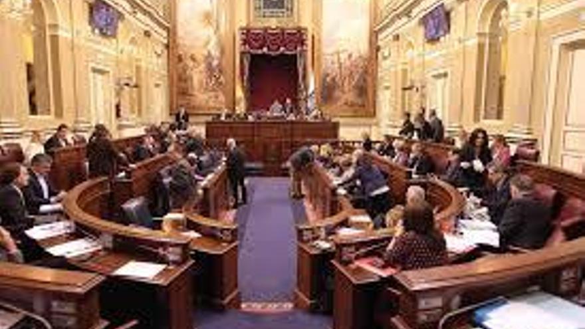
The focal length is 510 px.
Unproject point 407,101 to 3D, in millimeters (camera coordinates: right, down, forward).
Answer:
(3505, -1919, 15625)

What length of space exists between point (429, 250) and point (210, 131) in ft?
40.0

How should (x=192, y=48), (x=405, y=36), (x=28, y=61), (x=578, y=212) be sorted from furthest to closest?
1. (x=192, y=48)
2. (x=405, y=36)
3. (x=28, y=61)
4. (x=578, y=212)

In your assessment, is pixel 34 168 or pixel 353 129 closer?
pixel 34 168

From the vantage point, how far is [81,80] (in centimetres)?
1090

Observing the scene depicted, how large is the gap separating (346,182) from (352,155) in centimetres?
197

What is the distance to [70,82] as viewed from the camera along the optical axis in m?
10.6

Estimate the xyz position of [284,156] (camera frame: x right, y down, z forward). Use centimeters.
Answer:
(-22, -23, 1470)

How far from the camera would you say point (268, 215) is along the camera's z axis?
30.5 ft

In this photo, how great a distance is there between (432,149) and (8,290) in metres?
8.38

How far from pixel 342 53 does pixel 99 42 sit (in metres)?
9.41

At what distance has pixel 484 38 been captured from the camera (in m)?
10.3

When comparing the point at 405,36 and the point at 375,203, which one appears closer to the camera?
the point at 375,203

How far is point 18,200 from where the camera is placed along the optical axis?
4449mm

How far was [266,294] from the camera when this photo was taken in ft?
17.5

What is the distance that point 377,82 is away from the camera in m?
18.8

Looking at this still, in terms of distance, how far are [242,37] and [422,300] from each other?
16.4 metres

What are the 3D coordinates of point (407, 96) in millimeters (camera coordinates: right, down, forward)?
(3502, -2091, 15703)

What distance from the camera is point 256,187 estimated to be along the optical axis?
1245cm

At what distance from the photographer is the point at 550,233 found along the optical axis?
4.45 meters

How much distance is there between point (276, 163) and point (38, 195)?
941cm

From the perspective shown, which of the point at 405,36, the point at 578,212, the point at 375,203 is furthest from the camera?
the point at 405,36

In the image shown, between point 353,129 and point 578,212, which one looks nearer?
point 578,212
